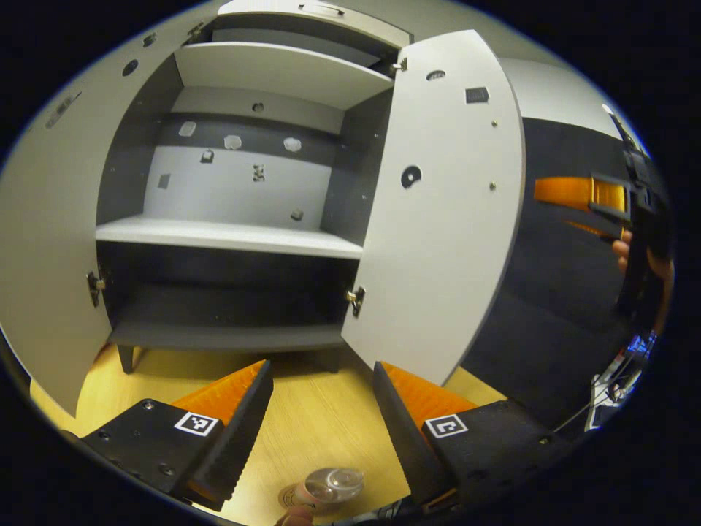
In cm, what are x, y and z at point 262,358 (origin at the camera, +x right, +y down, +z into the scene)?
(-18.9, 23.9, 44.8)

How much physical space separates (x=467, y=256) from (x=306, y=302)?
389 mm

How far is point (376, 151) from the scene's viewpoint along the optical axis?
0.40 metres

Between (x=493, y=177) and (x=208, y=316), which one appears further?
(x=208, y=316)

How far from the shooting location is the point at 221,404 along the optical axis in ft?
0.25

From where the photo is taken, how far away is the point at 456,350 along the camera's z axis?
0.725 ft

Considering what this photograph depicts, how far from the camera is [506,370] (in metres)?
0.73

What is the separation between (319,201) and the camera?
0.61m

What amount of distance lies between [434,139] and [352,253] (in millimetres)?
242

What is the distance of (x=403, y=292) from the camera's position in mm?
305

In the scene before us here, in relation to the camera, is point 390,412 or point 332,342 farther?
point 332,342

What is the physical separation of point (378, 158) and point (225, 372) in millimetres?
556

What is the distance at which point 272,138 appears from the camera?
48.8 cm

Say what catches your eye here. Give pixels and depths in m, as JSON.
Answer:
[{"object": "table", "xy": [312, 431], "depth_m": 0.289}]

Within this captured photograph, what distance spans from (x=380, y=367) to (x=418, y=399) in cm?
4.3

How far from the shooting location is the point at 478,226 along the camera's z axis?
217 mm

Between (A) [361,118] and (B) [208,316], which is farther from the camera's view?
(A) [361,118]

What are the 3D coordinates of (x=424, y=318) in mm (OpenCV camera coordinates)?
(91, 76, 267)
